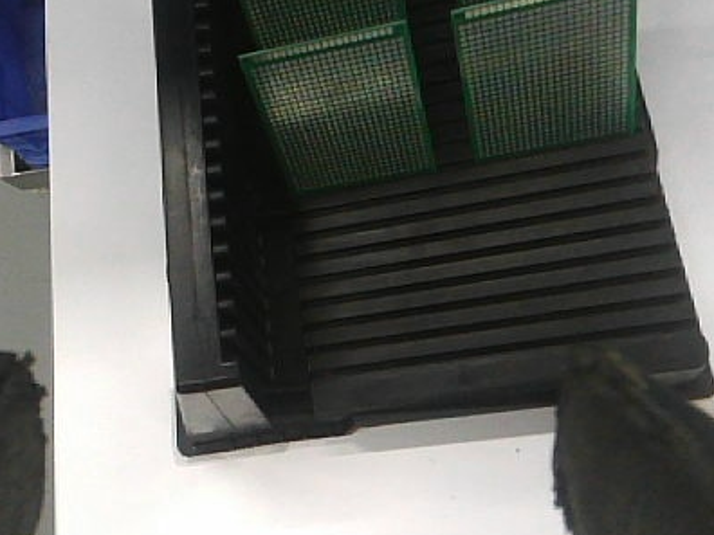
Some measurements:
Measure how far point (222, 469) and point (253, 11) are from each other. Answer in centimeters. 18.2 centimeters
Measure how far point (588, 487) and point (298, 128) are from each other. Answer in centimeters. 23.3 centimeters
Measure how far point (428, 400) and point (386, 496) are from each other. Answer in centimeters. 5.0 centimeters
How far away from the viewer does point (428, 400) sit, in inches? 13.0 inches
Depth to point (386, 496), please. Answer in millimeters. 355 millimeters
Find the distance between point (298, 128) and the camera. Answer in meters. 0.324 meters
